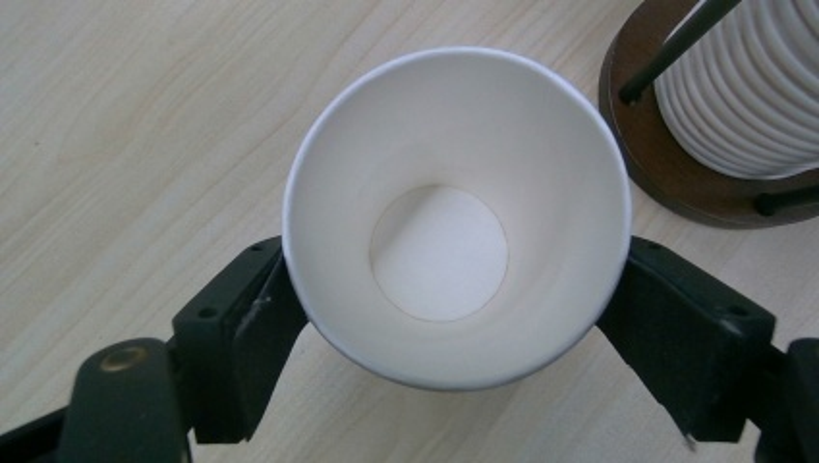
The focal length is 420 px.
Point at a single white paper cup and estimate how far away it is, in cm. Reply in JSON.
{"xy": [454, 218], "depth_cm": 13.7}
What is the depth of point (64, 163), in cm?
17.5
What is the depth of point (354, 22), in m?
0.181
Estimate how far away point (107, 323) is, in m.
0.166
